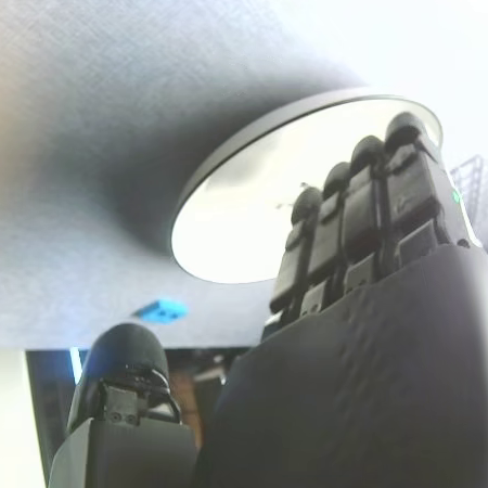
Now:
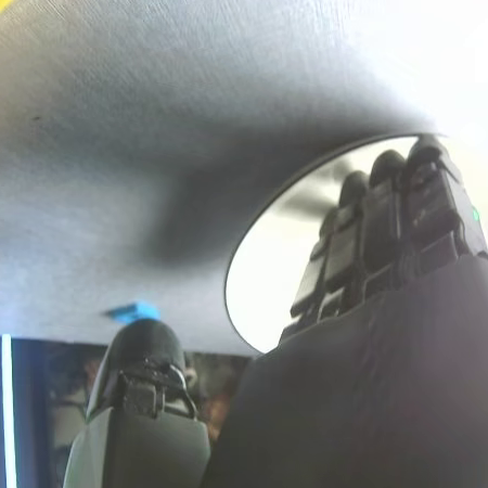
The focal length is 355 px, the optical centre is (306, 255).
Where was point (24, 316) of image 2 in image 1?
[57, 326]
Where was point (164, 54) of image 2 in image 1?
[43, 20]
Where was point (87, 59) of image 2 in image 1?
out of view
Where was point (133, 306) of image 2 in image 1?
[157, 303]
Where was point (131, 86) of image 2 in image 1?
[29, 62]
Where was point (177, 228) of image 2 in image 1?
[155, 211]
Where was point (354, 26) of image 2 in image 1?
out of view
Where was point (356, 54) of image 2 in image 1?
out of view
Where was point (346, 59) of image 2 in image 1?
out of view
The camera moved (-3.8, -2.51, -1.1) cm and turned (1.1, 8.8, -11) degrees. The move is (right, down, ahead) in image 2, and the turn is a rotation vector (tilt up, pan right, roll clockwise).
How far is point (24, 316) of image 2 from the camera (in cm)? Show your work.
In image 1: (57, 326)
Lens distortion: small
Without the rotation = (57, 326) rotated by (-1.1, -8.8, 11) degrees = (-47, 282)
Disparity in x = -47 − 24 = -71 px
Pixels from centre = -47 − 306 = -353 px
Depth = (focal length × move right − pixels from centre × move ahead) / disparity = (355 × (-3.8) − (-353) × (-1.1)) / (-71) = (-1349 − 388.3) / (-71) = -1737.3 / (-71) = 24.5 cm
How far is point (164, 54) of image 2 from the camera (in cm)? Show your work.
In image 1: (43, 20)
Lens distortion: too large to triangulate
Estimated depth ≈ 10.6 cm
